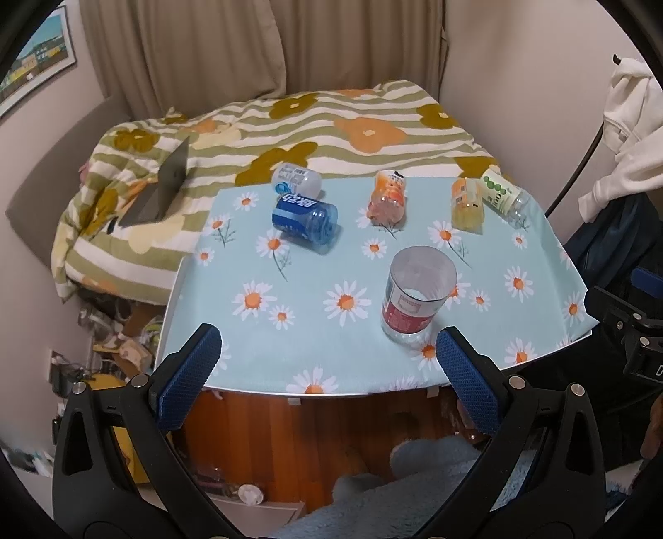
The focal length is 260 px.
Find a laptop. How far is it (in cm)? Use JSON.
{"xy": [150, 206], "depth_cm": 78.2}
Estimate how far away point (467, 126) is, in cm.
110.8
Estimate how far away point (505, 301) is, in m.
0.323
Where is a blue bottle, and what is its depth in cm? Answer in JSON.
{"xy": [307, 217], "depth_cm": 36.6}
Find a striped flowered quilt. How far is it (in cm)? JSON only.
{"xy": [339, 133], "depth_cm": 90.8}
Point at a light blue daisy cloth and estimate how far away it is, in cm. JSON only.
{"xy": [295, 313], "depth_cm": 34.0}
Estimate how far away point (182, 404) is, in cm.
6.8
